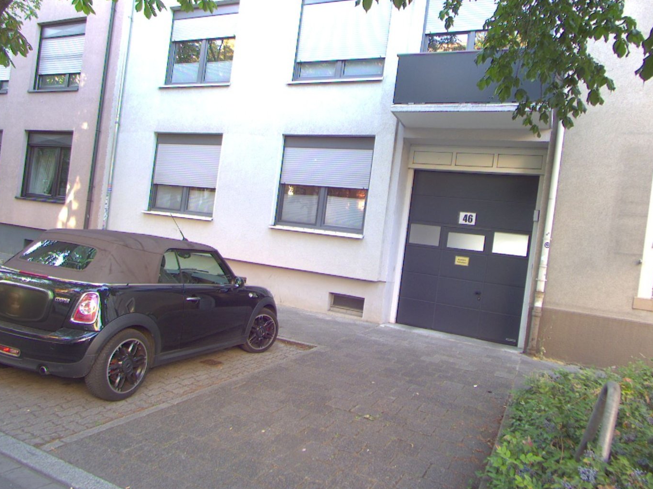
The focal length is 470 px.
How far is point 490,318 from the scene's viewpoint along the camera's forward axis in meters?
8.76

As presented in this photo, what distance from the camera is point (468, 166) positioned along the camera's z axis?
354 inches

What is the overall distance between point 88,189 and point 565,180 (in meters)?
11.4

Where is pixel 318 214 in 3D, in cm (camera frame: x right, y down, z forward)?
(-15, -59, 982)

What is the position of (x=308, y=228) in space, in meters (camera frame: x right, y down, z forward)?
(-0.36, -0.32, 9.91)

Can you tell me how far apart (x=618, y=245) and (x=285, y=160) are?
6.41 meters

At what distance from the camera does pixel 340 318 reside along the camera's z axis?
30.8 feet

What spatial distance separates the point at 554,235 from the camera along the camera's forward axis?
25.7ft

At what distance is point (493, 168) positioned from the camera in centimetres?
876

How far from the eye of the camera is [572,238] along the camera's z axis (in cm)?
770

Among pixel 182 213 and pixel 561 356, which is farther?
pixel 182 213

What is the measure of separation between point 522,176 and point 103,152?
403 inches

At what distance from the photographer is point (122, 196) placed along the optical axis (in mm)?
12168

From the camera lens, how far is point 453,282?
913cm

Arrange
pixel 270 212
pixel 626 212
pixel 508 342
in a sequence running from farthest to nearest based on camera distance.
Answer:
1. pixel 270 212
2. pixel 508 342
3. pixel 626 212

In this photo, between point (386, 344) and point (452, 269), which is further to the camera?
point (452, 269)

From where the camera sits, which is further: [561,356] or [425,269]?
[425,269]

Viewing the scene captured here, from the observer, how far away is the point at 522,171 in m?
8.55

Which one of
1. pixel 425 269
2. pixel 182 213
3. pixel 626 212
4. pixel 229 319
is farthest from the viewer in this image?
pixel 182 213

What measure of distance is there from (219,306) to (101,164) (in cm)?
890

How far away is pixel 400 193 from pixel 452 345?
9.76 ft

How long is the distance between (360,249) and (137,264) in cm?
531

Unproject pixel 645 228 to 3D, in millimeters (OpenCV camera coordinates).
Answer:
(4954, -234, 7272)
